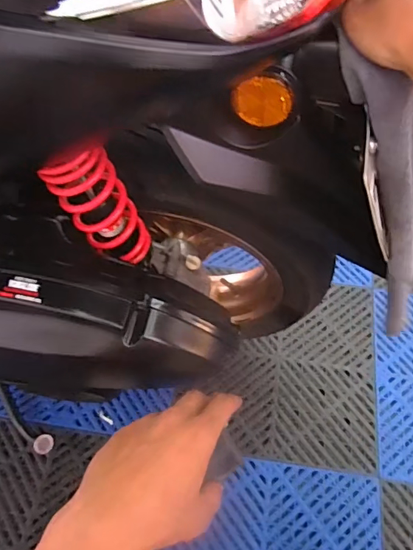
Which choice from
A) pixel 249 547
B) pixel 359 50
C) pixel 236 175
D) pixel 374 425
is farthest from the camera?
pixel 374 425

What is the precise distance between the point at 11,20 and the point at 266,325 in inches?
25.77

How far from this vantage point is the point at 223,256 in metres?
1.08

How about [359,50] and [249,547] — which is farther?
[249,547]

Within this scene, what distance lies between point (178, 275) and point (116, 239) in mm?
186

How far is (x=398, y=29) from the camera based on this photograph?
325mm

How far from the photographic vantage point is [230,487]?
818 millimetres

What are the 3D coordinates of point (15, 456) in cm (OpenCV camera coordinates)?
(-34.8, 33.1, 87.1)

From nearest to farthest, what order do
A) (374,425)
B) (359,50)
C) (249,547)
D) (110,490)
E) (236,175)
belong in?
(110,490), (359,50), (236,175), (249,547), (374,425)

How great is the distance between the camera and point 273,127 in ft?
1.30

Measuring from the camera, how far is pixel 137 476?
1.004 ft

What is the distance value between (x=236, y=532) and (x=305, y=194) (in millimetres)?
605

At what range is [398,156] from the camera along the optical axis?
39.6 cm

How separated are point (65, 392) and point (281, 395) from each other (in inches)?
16.72

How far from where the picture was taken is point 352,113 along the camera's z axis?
406 mm

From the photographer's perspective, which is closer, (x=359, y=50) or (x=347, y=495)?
(x=359, y=50)

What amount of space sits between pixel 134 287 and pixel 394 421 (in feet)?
2.17

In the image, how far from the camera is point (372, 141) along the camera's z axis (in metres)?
0.40

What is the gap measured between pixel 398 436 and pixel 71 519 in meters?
0.75

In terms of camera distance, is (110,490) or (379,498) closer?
(110,490)

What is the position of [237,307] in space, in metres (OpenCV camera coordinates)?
(0.056, 0.058, 0.831)

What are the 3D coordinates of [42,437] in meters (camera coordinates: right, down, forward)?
(-0.284, 0.283, 0.827)

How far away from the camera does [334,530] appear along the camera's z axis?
798 millimetres
